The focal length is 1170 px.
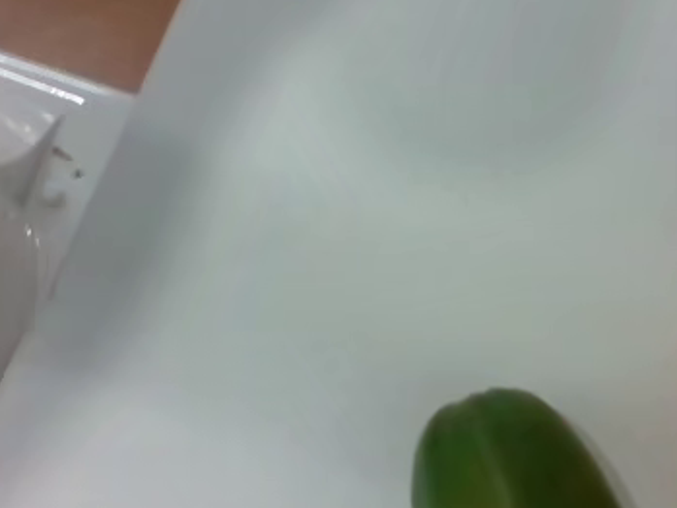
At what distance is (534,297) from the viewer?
27.5cm

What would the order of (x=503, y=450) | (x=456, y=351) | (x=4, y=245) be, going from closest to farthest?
1. (x=503, y=450)
2. (x=456, y=351)
3. (x=4, y=245)

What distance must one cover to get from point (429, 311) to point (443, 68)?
6.2cm

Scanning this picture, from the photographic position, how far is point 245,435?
26.9 centimetres

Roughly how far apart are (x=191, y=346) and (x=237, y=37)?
0.260 feet

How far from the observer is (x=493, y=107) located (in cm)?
29.0

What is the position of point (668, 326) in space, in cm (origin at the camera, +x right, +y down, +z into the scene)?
(7.7, 1.7, 27.1)

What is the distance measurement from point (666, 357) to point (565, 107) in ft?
0.219

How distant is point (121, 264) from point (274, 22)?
7.2 cm

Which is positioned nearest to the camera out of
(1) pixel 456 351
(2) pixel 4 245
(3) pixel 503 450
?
(3) pixel 503 450

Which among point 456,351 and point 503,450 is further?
point 456,351

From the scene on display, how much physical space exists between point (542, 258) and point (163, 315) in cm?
9.0

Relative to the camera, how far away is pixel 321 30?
298 mm

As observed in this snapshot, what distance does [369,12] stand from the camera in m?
0.299

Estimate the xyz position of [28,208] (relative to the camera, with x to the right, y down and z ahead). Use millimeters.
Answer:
(-189, -27, 741)

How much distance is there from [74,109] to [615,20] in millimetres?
526

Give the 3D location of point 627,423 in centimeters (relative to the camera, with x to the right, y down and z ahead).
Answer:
(6.6, 3.9, 26.4)

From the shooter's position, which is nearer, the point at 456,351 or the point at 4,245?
the point at 456,351

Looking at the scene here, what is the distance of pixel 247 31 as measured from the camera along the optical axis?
0.299 m

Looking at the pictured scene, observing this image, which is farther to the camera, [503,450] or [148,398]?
[148,398]

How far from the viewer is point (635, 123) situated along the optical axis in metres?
0.287

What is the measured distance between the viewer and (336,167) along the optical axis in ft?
0.943

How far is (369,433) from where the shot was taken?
268mm
